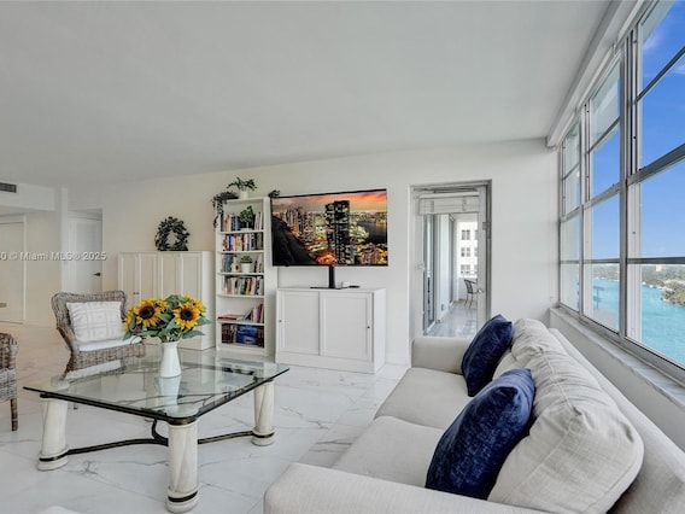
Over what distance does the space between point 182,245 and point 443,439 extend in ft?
16.7

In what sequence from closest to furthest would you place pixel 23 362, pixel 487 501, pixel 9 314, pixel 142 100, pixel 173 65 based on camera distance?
pixel 487 501 < pixel 173 65 < pixel 142 100 < pixel 23 362 < pixel 9 314

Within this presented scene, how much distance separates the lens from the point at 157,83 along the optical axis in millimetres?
2747

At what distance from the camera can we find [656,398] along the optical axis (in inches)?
61.1

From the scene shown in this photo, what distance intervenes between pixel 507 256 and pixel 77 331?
13.6ft

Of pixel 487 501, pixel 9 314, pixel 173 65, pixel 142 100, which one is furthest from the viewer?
pixel 9 314

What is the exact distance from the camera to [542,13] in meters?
2.02

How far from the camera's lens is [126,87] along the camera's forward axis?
9.19ft

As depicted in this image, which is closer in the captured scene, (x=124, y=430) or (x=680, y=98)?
(x=680, y=98)

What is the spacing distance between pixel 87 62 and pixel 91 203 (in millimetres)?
4700

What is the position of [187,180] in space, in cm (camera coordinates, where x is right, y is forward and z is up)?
(-228, 563, 113)

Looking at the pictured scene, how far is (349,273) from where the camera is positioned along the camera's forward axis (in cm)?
472

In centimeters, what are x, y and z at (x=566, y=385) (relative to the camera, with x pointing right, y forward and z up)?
(68, 118, -39)

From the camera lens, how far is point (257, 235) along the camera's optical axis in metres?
5.01

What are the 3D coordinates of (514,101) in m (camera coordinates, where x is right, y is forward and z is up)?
(1.38, 3.11, 1.24)

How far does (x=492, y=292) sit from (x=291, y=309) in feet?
7.35

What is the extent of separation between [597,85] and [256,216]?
3.73 m

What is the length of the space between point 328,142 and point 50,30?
2.51 meters

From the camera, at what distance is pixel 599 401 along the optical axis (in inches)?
41.1

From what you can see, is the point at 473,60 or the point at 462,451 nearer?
the point at 462,451

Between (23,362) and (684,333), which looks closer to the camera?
(684,333)

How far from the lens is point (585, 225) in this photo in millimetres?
3056

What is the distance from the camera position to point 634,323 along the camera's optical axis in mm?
2101
